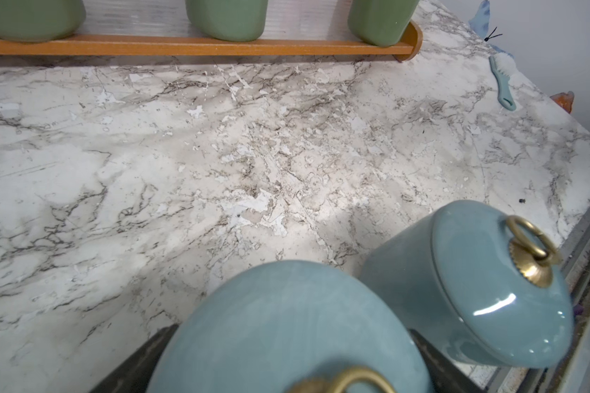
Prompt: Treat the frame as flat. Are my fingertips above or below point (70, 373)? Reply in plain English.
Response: In the frame, the fingertips are above point (70, 373).

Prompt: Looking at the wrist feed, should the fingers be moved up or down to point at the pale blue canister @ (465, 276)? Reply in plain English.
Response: It's up.

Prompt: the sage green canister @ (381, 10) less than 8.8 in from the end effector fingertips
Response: No.

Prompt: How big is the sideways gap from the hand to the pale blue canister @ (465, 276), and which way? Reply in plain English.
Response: 3.1 in right, more or less.

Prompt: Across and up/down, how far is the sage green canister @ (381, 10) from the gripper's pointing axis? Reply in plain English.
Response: Shift 4.2 in right and 5.9 in up.

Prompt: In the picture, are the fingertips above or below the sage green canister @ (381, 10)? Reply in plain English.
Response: In the picture, the fingertips are below the sage green canister @ (381, 10).

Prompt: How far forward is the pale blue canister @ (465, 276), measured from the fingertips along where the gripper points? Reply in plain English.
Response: Around 0.6 in to go.

